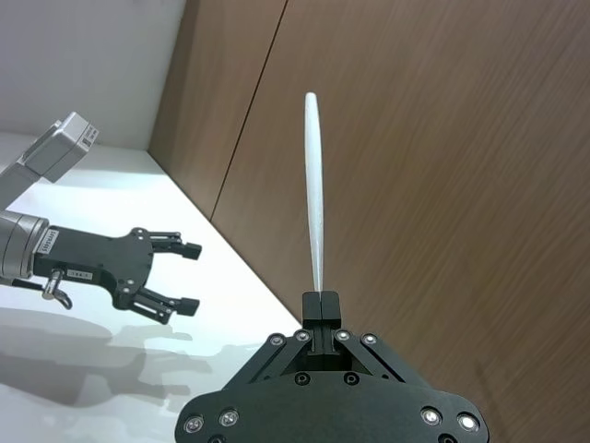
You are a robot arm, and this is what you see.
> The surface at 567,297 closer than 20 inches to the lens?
yes
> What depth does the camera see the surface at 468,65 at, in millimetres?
Estimated at 395 millimetres.
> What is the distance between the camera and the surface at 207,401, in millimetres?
Approximately 98 millimetres.
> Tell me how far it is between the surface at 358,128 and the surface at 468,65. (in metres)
That's roughly 0.155 metres.
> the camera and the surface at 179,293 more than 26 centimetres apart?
yes
